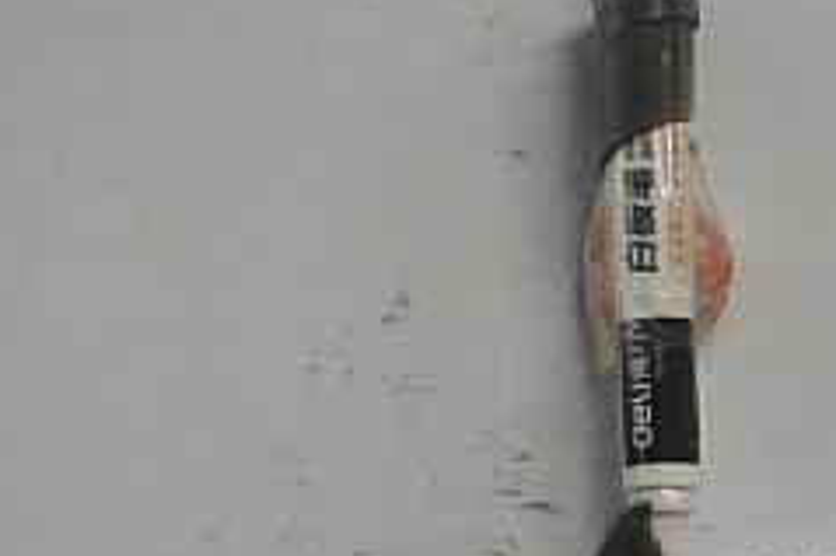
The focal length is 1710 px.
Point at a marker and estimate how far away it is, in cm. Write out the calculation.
Pixel: (659, 253)
Opposite edges: (585, 255), (729, 255)
Size in pixels = 729 − 585 = 144 px
Physical size ≈ 2.8 cm
Distance = focal length × physical size / size in pixels = 1710 × 2.8 / 144 = 33.2 cm
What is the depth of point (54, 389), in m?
0.344
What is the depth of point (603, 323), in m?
0.333
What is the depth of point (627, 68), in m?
0.331
